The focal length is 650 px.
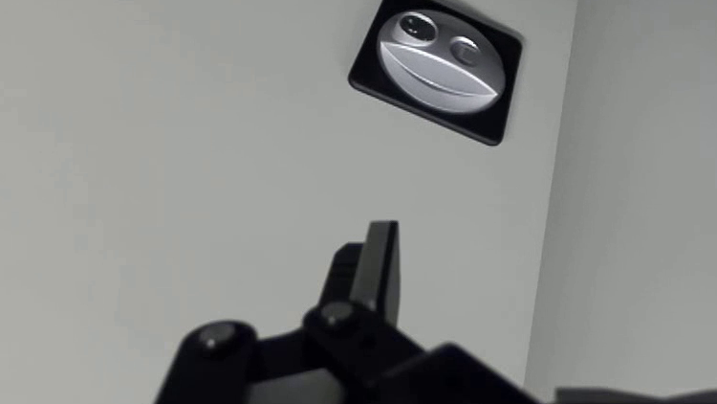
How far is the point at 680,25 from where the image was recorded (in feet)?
1.889

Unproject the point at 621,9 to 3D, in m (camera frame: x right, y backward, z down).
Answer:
(0.237, -0.555, -0.173)

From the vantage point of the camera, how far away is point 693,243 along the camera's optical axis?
17.51 inches

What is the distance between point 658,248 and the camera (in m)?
0.432

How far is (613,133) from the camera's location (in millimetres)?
471

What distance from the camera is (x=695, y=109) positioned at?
20.45 inches

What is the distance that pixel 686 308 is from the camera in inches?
16.30

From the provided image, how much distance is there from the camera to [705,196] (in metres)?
0.472

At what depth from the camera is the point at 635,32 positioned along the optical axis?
1.784 feet

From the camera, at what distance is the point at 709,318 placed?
0.415 meters
